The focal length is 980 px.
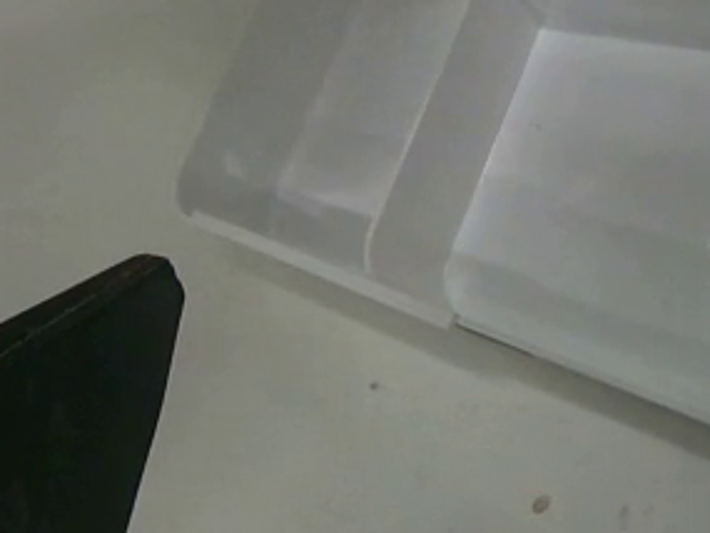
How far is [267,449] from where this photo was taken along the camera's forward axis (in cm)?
33.8

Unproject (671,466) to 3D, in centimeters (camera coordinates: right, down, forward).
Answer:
(7.9, 5.0, 24.4)

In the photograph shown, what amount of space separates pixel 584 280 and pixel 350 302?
0.294 feet

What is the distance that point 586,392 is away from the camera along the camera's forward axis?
0.265 meters

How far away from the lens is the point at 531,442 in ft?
0.895

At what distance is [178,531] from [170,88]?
18.8 centimetres

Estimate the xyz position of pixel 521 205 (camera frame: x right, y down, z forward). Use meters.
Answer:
(0.050, -0.018, 0.292)

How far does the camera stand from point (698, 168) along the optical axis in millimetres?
257

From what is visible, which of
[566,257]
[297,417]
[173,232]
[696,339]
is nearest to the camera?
[696,339]

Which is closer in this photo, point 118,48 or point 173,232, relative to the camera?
point 173,232

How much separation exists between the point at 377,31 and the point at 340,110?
0.033m

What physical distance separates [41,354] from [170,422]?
0.878ft

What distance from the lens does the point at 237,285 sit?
37.1 cm

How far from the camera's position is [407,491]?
0.971ft

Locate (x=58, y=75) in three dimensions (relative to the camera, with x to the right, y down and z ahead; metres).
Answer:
(-0.148, -0.097, 0.507)

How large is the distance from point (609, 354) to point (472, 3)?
0.109m

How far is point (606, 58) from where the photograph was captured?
0.939 feet

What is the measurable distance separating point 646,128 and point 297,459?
153 millimetres

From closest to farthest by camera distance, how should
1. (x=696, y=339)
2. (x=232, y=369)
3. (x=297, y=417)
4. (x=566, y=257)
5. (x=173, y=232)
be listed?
(x=696, y=339) < (x=566, y=257) < (x=297, y=417) < (x=232, y=369) < (x=173, y=232)

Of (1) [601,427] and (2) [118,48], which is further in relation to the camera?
(2) [118,48]

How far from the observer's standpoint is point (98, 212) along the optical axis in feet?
1.459

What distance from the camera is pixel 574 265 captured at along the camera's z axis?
0.902 ft
